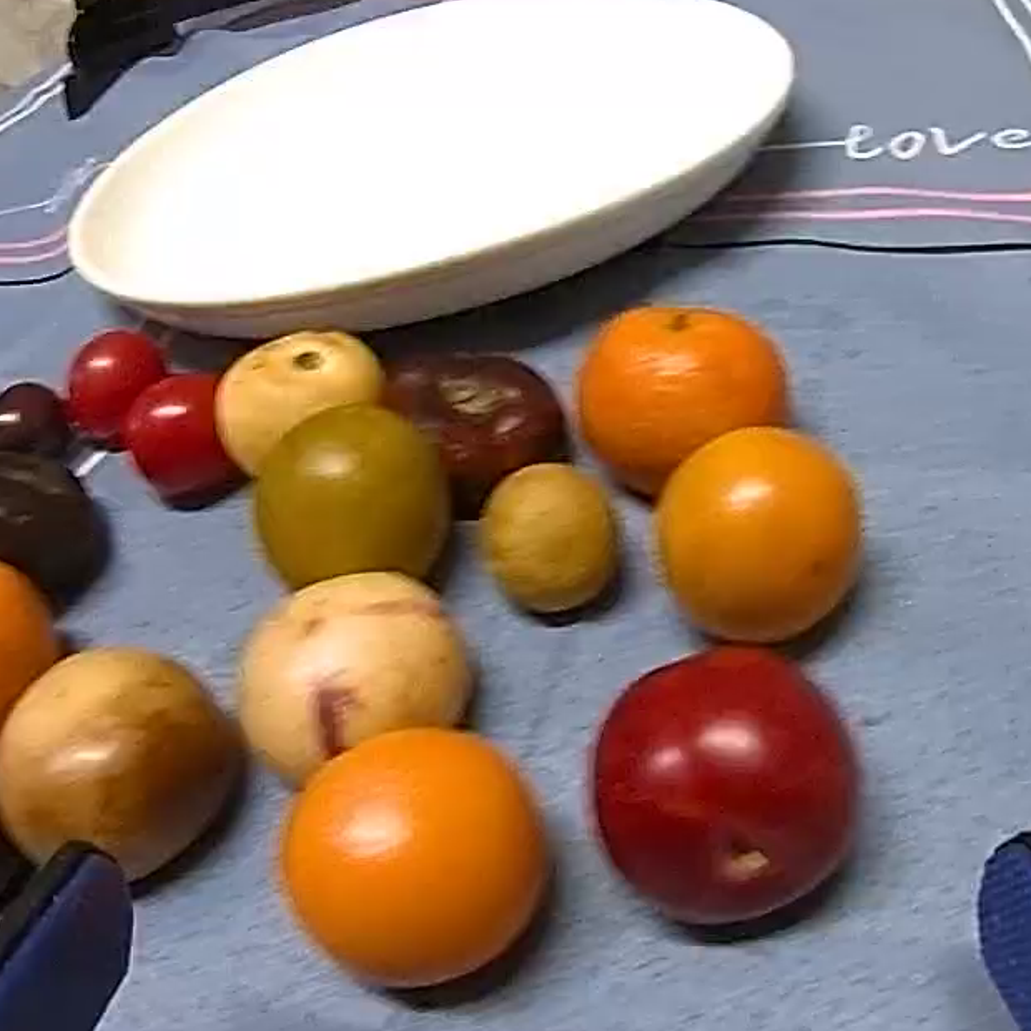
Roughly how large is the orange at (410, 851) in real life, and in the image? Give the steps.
Real span ≈ 3.5 cm
Edge pixels: (357, 745), (470, 971)
Apparent span = √((470 − 357)² + (971 − 745)²) = 253 px
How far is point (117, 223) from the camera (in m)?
0.33
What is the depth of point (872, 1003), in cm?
13.1
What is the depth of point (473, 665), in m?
0.19
